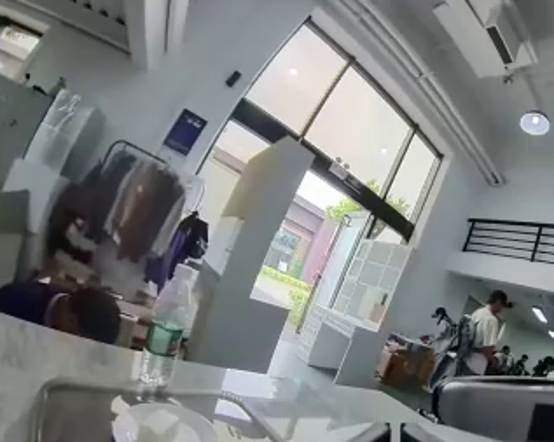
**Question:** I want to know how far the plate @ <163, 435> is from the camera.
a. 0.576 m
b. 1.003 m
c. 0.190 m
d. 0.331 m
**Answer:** d

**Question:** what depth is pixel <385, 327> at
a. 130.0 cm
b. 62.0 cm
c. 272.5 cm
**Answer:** c

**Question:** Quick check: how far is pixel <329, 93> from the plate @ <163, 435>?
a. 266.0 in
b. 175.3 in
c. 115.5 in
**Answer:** b

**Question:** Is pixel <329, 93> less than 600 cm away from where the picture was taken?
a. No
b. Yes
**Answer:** b

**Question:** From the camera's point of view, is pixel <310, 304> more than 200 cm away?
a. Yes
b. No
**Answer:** a

